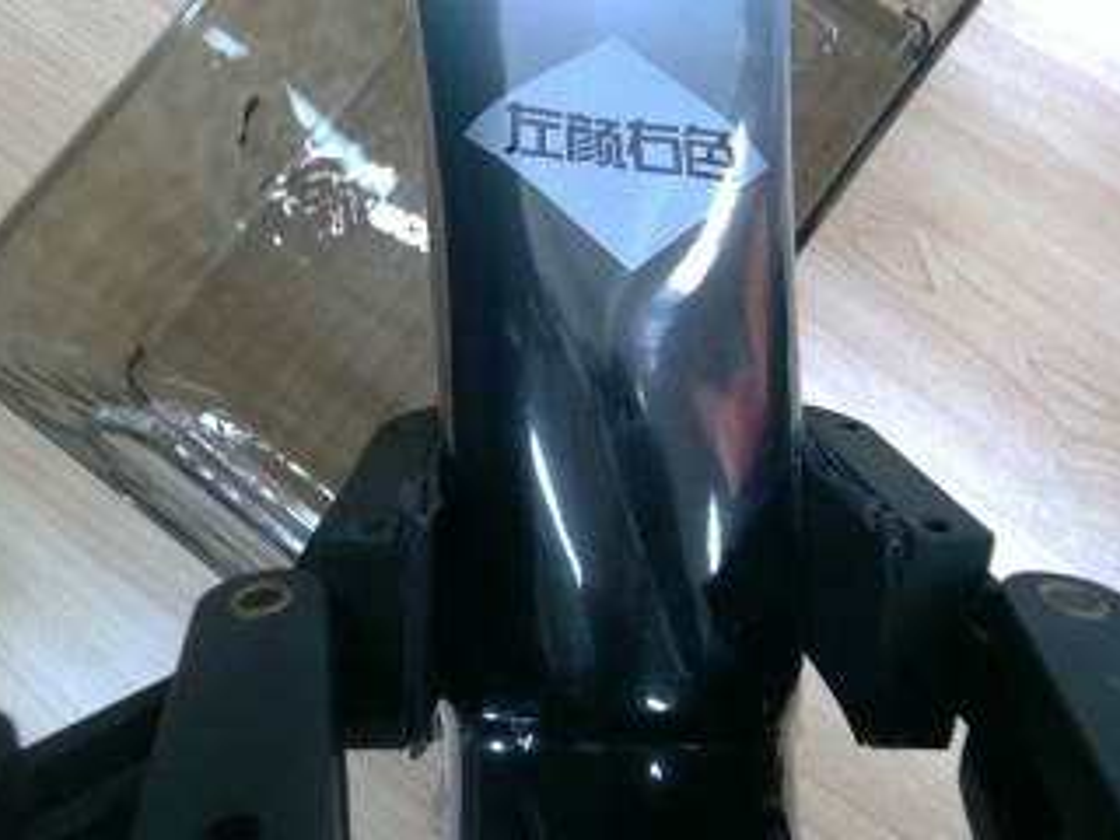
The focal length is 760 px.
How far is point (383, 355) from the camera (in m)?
0.249
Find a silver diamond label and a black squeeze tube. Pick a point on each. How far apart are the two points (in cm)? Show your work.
Silver diamond label: pixel (610, 138), depth ≈ 7.5 cm
Black squeeze tube: pixel (617, 579), depth ≈ 7.4 cm
Gap in the image plane ≈ 4.4 cm
Depth gap = 7.5 - 7.4 = 0.1 cm
Distance = sqrt(gap in the image plane^2 + depth gap^2) = sqrt(4.4^2 + 0.1^2) = 4.4 cm
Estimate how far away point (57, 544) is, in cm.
24.7
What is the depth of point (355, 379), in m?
0.249
